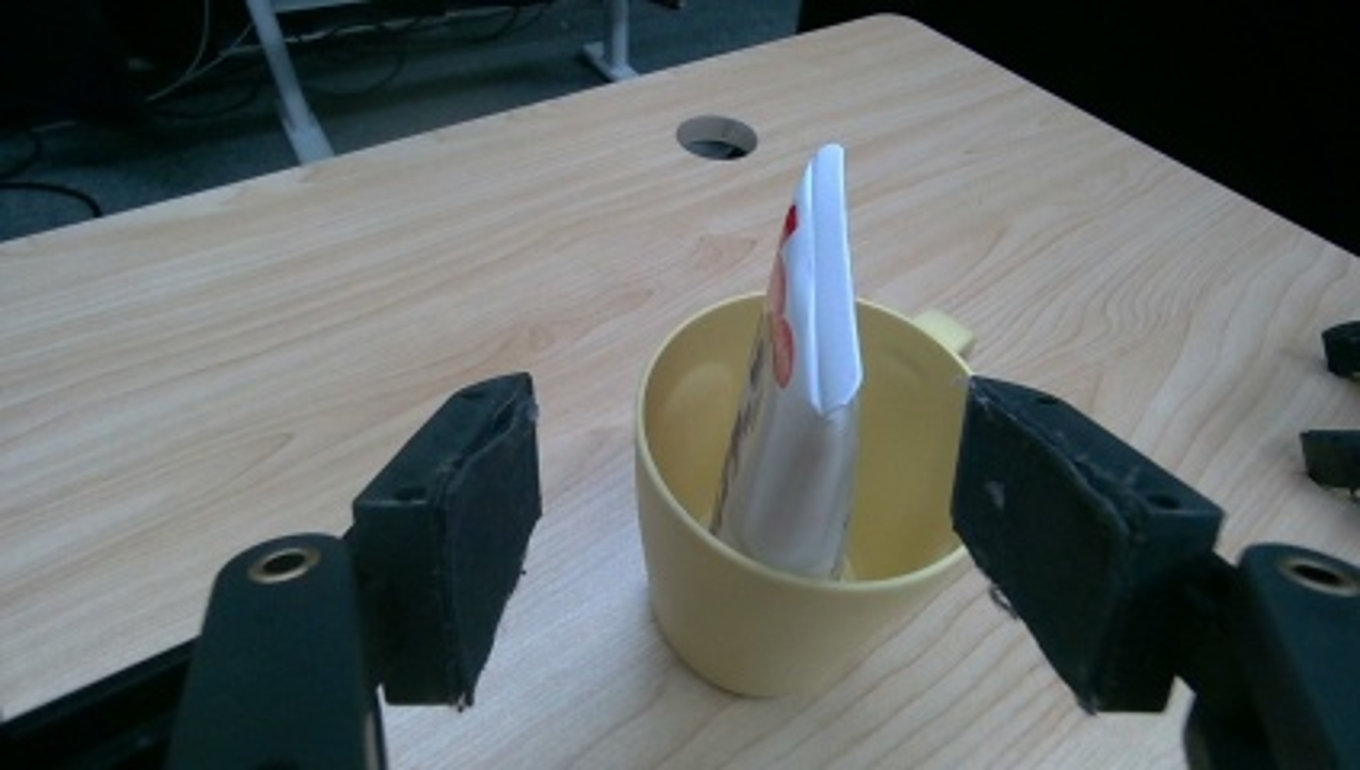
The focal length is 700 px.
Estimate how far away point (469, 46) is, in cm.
174.7
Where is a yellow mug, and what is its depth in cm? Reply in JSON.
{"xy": [784, 595], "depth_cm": 13.9}
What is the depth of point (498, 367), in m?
0.29
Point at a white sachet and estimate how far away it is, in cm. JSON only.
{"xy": [800, 386], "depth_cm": 9.6}
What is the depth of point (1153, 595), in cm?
6.7
